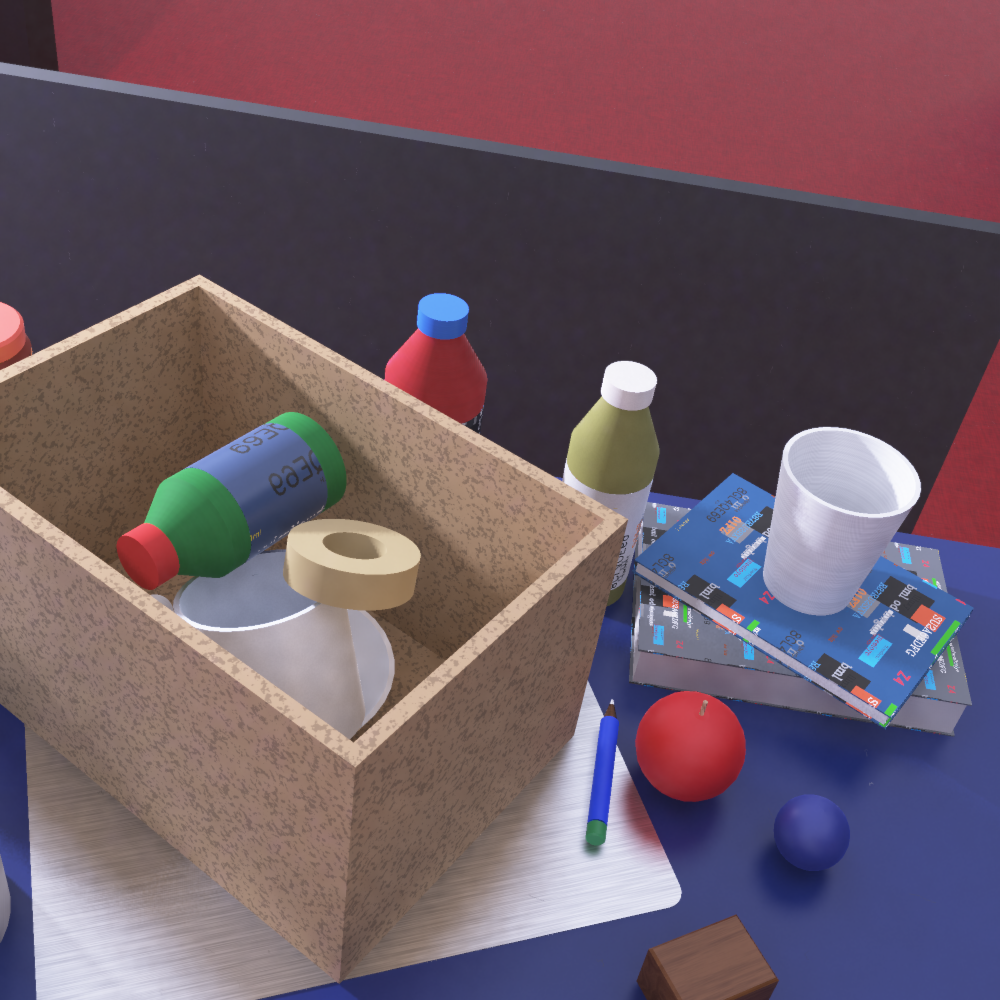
I need the actual distance from the bottle at (235, 502) to the book at (819, 649), not the on-screen one. Use centimetres. 35.6 cm
what is distance of the cup at (824, 535) to the camera
Use centimetres. 72.9 cm
What is the depth value of the book at (819, 649) in centimetres? 75.9 cm
which one is more distant the point at (376, 630) or the bottle at (235, 502) The point at (376, 630)
